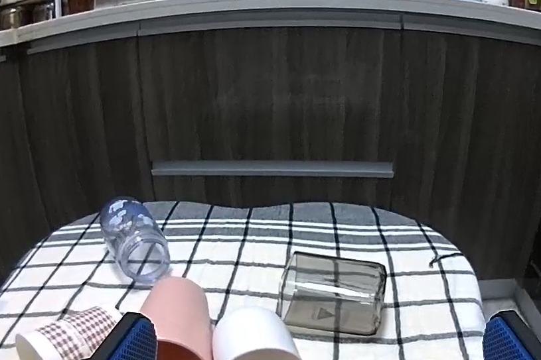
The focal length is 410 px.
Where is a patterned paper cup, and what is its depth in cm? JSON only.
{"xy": [64, 343], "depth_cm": 25.5}
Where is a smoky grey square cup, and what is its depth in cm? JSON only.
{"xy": [332, 290], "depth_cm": 35.7}
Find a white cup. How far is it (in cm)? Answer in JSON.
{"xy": [256, 359], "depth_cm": 26.6}
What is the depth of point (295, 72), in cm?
83.9
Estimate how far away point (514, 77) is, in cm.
82.1
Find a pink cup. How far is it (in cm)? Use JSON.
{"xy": [177, 341], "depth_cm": 26.2}
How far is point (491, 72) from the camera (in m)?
0.822
